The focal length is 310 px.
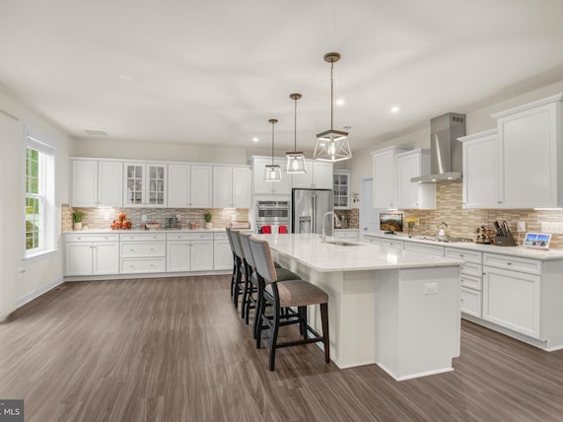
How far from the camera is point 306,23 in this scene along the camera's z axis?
2.34 meters

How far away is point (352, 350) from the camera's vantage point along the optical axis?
8.59 ft

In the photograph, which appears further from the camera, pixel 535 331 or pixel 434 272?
pixel 535 331

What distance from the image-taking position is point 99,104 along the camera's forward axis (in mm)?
4039

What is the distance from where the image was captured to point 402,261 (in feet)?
8.10

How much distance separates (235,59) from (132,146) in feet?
14.1

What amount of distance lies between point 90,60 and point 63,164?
3346 millimetres

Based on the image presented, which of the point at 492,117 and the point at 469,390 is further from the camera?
the point at 492,117

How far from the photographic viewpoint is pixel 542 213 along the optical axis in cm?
362

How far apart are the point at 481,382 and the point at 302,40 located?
304 centimetres

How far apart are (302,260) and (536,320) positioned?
242cm

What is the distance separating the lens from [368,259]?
257 centimetres

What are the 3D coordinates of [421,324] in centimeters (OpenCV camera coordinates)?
(110, 89, 248)

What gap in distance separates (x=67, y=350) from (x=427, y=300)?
3210 mm

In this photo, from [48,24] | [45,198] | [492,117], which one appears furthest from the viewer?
[45,198]

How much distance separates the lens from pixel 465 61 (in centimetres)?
299

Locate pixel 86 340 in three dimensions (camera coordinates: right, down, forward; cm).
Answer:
(-195, 129, 303)

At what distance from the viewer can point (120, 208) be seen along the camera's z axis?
6.22 metres

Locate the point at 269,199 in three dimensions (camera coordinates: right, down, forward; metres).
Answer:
(-0.26, -0.24, 6.55)

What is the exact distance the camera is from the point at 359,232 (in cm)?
727

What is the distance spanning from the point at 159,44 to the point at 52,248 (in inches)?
167

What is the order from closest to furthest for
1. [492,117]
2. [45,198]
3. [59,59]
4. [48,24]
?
[48,24] < [59,59] < [492,117] < [45,198]

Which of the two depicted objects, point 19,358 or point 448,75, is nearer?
point 19,358
